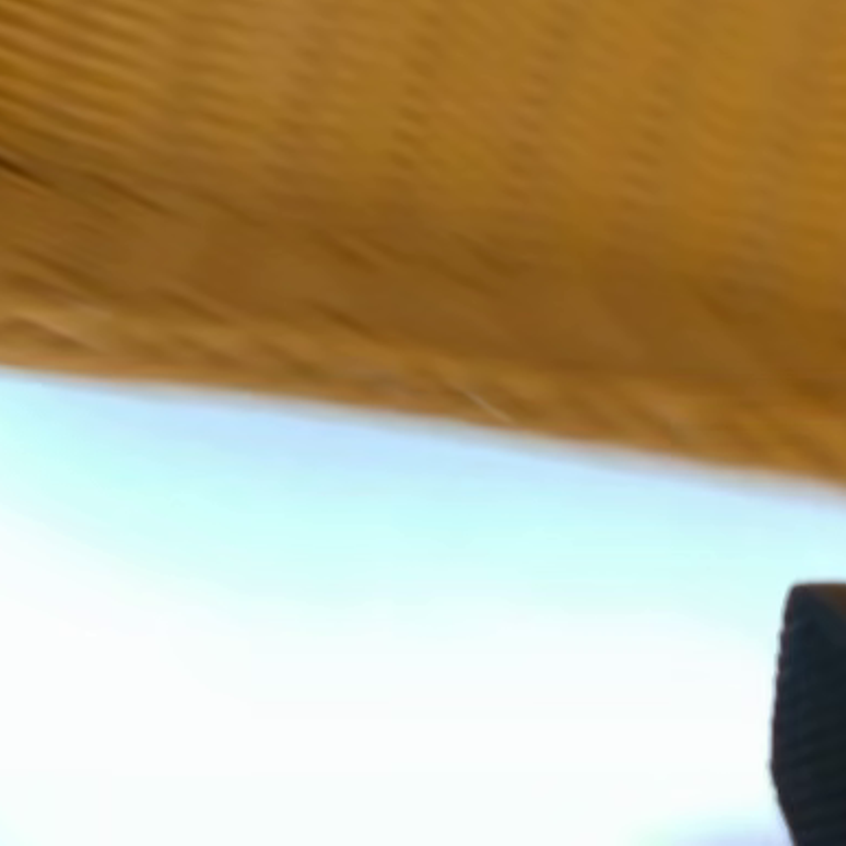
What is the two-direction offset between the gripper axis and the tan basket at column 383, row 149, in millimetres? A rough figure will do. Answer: Correction is 25 millimeters to the right and 3 millimeters up.
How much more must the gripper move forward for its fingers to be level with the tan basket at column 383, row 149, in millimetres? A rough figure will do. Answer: About 172 millimeters, forward only.
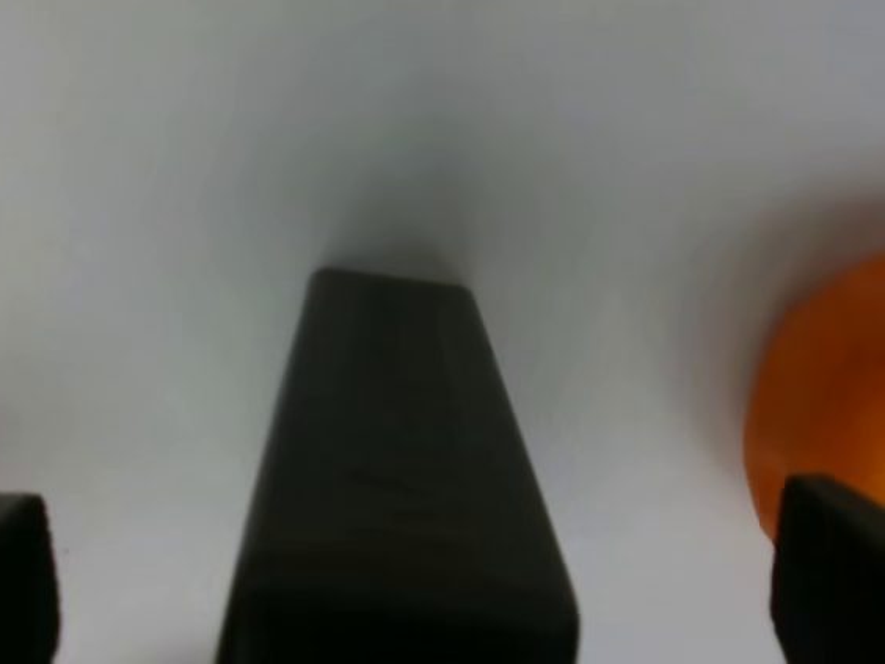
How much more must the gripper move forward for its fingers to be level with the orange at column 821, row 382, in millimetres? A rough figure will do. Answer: About 48 millimeters, forward only.
